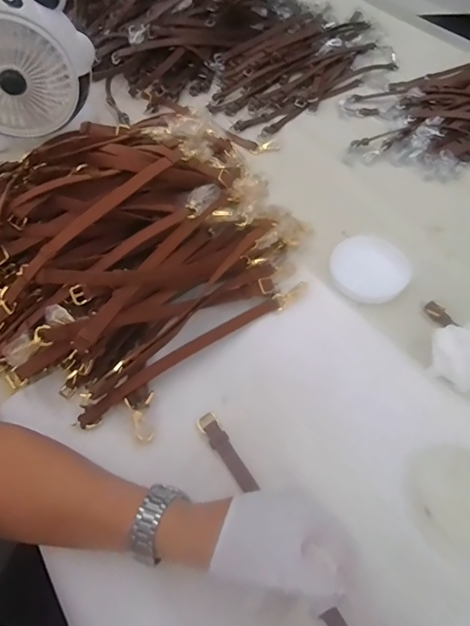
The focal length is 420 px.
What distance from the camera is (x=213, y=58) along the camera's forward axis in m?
0.912

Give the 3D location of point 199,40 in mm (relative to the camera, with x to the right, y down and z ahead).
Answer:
(-79, -612, 886)

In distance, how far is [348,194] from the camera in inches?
28.50

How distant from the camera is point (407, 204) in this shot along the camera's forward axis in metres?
0.713

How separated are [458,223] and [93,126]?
0.613m

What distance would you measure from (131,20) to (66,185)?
587 millimetres

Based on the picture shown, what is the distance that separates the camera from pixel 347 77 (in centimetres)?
92.1

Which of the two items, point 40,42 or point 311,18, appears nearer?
point 40,42

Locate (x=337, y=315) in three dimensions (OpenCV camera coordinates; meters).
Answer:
(0.143, 0.002, 0.575)

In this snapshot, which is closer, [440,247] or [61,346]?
[61,346]

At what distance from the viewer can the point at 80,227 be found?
1.591 ft

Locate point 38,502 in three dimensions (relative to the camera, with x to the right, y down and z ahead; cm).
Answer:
(-17.4, 16.6, 39.4)

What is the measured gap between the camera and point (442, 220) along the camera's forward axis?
685 millimetres

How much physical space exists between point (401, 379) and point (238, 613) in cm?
29.5

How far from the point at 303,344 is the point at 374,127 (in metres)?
0.536

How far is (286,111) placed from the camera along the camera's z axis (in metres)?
0.854

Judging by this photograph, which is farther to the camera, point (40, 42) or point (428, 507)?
point (40, 42)

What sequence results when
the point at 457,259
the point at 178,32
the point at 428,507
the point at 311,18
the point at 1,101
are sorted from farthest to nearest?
the point at 311,18, the point at 178,32, the point at 1,101, the point at 457,259, the point at 428,507

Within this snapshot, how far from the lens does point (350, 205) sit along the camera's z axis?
27.85 inches

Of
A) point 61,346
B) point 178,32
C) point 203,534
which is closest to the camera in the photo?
point 203,534

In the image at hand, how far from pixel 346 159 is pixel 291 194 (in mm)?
162

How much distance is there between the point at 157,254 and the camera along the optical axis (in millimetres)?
514

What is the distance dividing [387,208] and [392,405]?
1.248 feet
